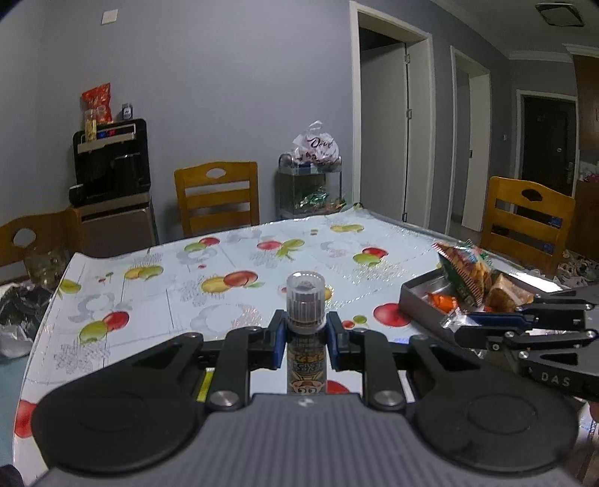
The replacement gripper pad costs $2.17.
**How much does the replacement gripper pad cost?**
The replacement gripper pad costs $2.17.

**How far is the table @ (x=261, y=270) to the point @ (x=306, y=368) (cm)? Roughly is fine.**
39 cm.

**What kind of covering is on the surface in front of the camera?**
It is a white tablecloth printed with colourful fruit.

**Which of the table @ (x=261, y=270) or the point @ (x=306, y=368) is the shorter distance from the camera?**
The point @ (x=306, y=368).

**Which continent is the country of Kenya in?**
Kenya is in Africa.

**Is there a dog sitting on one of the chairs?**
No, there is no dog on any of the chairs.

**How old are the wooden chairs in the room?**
I can't tell the age of the chairs from the photo.

